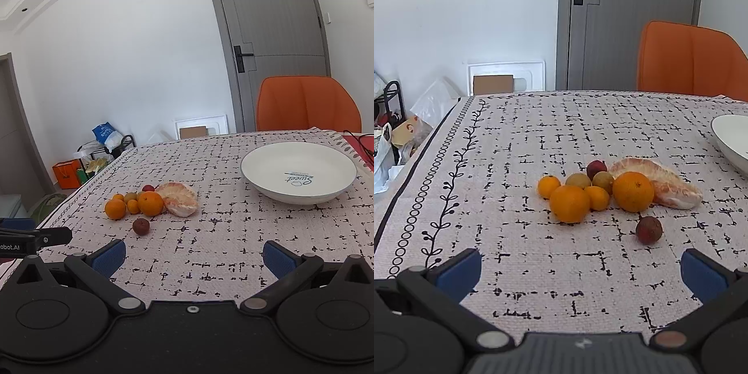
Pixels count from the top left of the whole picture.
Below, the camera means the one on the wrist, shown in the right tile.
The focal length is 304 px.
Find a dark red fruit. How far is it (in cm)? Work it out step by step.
Position in the image: (649, 230)
Edge pixels: (642, 244), (655, 217)
Apparent size = √((655 - 642)² + (244 - 217)²) = 30 px
True size ≈ 2.7 cm
Distance from the camera = focal length · true size / apparent size = 304 · 2.7 / 30 = 27.4 cm
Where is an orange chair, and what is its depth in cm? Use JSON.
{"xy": [696, 62], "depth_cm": 91.2}
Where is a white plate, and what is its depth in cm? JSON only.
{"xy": [745, 140], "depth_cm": 45.6}
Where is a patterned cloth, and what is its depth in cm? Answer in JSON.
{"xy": [513, 135], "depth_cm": 43.7}
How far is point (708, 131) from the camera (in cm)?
49.3
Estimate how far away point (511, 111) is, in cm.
51.2
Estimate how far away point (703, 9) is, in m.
1.57
